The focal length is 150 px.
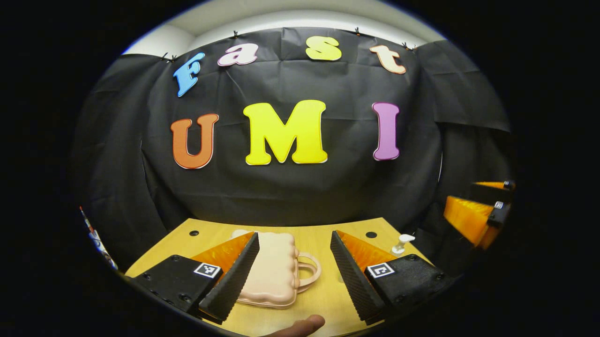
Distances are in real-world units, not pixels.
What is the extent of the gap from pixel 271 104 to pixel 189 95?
47.8 cm

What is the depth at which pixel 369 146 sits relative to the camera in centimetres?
58.5

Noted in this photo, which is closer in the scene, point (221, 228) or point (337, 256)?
point (337, 256)

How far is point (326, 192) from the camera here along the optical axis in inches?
25.06

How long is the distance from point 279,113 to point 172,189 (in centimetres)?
74.8

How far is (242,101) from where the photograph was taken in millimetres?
548

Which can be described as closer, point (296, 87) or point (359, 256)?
point (359, 256)

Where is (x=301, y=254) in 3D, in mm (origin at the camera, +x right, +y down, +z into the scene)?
(7, 271, 368)

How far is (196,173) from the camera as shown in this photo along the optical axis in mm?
614

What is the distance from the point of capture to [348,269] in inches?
3.12

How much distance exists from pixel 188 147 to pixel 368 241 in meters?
0.955

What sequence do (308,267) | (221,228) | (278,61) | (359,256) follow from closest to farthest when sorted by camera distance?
1. (359,256)
2. (308,267)
3. (278,61)
4. (221,228)

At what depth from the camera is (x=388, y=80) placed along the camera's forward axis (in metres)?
0.531

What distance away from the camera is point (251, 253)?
0.348 feet

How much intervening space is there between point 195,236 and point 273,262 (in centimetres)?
50.7

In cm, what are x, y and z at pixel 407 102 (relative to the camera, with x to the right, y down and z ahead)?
(56.2, -40.7, 54.6)

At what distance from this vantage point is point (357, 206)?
673mm

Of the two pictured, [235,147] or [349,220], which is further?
[349,220]

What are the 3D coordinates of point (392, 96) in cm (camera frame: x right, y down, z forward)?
(45.6, -42.0, 54.4)

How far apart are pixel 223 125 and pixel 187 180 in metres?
0.377

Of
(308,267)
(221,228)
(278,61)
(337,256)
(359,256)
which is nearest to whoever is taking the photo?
(359,256)

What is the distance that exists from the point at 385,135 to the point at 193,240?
1.025 metres

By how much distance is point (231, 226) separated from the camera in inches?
25.91
